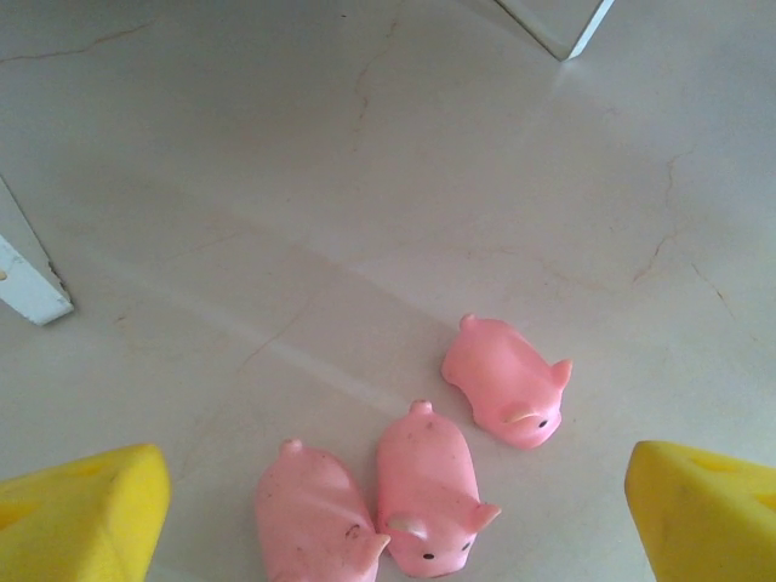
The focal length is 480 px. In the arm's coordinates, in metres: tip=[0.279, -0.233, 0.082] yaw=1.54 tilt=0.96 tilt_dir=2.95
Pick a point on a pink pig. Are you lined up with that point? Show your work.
Pink pig: at (432, 514)
Where the gripper would land if lowered straight down: (361, 490)
Gap right in the image ≈ 0.019 m
Gap up in the image ≈ -0.006 m
Image right, in the arm's axes = (cos(yaw), sin(yaw)) = (cos(1.54), sin(1.54)) = (0.031, 1.000)
Image up, in the arm's axes = (-sin(yaw), cos(yaw)) = (-1.000, 0.031)
Move = gap right × image right + gap up × image up = 0.019 × (0.031, 1.000) + (-0.006) × (-1.000, 0.031) = (0.007, 0.019) m
New position = tip + move = (0.279, -0.233) + (0.007, 0.019) = (0.286, -0.214) m
Distance to move = √(0.007² + 0.019²) = 0.02025 m
Lined up (within 0.02 m)? 0.02025 ≥ 0.02, so no
